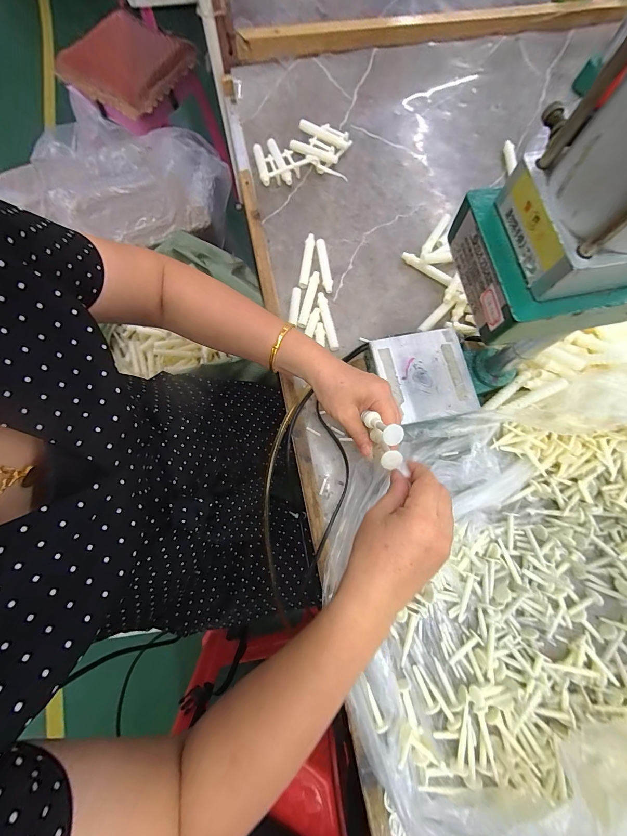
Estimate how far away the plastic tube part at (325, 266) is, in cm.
49.9
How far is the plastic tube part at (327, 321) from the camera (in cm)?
47.6
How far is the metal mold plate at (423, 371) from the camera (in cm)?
41.5
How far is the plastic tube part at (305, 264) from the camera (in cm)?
49.7
